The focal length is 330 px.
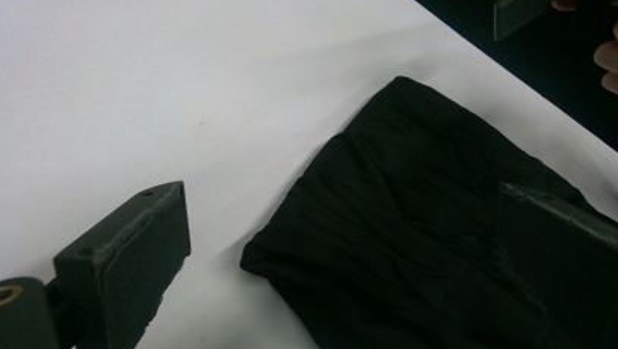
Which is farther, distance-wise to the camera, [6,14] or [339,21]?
[339,21]

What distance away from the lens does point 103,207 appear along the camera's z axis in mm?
128

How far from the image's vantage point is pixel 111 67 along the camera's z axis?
0.565 feet

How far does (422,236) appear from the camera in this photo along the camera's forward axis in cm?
17.7

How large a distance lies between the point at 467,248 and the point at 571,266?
12.7cm

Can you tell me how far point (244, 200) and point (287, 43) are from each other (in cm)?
15.0

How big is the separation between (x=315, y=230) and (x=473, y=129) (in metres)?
0.18

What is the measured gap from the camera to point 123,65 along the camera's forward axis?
0.18 meters

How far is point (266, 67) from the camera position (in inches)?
8.79

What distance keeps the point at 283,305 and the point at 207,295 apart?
0.03 metres

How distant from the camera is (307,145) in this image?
19.1cm

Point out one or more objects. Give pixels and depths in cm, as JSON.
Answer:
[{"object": "cloth", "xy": [413, 219], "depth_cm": 18.3}]

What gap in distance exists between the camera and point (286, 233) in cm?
14.2

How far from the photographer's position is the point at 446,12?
441 mm

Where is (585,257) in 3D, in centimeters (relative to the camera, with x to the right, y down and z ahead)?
(5.4, 1.6, 6.3)

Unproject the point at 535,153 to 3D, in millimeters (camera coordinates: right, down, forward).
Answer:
(207, -19, 297)

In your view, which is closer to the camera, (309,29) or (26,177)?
(26,177)

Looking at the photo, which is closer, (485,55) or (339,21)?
(339,21)
